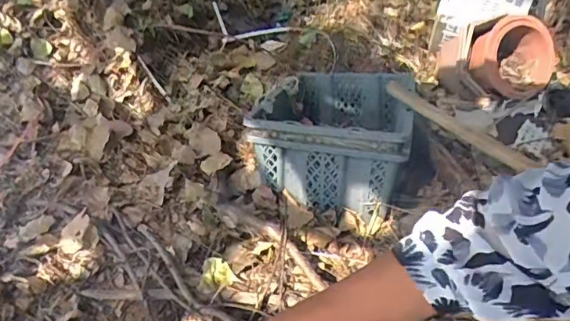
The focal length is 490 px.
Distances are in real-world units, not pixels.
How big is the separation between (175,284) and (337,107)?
0.77 meters

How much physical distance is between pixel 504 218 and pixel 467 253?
40 mm

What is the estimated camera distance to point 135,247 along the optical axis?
1059 mm

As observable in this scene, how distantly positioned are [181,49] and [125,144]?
464mm

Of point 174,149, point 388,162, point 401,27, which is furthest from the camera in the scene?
point 401,27

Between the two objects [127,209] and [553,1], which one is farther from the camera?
[553,1]

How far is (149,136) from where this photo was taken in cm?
135.4

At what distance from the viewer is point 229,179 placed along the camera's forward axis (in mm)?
1257

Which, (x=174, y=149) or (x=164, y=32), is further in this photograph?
(x=164, y=32)

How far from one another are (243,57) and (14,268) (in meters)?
0.94

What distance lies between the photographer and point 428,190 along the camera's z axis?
1.24 m

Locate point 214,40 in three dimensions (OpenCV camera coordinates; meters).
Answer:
(-0.245, -0.415, 1.695)

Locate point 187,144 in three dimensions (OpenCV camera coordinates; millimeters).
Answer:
(-271, -45, 1365)

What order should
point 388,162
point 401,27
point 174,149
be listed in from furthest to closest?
point 401,27
point 174,149
point 388,162

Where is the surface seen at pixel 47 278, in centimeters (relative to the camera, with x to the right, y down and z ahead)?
(-50.3, 24.9, 103.9)

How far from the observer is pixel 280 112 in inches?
47.40

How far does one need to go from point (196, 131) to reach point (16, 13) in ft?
2.65

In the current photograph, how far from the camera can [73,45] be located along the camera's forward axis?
1.55 metres

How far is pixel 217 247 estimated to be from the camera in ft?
3.46

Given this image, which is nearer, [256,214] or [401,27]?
[256,214]

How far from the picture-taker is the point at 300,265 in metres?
0.97

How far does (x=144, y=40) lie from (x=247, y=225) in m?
0.77

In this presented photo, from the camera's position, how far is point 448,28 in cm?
183.2
